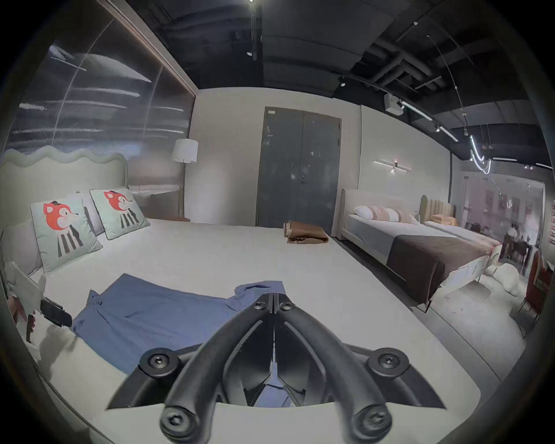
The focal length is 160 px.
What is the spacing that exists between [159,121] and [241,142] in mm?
1444

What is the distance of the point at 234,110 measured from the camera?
2.500m

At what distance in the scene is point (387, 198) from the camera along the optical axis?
285.0cm

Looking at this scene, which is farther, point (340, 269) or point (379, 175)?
point (379, 175)

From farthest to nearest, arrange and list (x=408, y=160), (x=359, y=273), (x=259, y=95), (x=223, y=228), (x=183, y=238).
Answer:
(x=408, y=160)
(x=259, y=95)
(x=223, y=228)
(x=183, y=238)
(x=359, y=273)

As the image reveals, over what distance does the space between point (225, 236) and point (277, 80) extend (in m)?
2.886

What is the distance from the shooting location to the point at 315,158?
2.807m

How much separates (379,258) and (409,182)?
8.696 feet

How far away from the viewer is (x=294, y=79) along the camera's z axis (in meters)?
2.142

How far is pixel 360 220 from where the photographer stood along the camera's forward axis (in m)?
2.384

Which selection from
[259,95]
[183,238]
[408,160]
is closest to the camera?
[183,238]

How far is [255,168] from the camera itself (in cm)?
275.8

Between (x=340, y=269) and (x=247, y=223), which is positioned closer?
(x=340, y=269)

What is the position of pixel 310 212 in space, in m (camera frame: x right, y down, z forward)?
(0.615, -0.196, 3.025)

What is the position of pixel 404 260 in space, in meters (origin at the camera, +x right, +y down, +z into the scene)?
(1.255, 0.370, 1.285)

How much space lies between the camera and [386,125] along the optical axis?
2.695 m

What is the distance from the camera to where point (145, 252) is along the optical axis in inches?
25.10

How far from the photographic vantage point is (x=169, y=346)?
0.777 ft

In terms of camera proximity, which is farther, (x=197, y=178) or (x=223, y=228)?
(x=197, y=178)

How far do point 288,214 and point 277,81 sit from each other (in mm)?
2511

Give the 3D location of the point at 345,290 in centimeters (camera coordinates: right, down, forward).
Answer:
(24.8, 24.7, 53.8)

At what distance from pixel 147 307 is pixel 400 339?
0.696m

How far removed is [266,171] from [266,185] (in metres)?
0.247
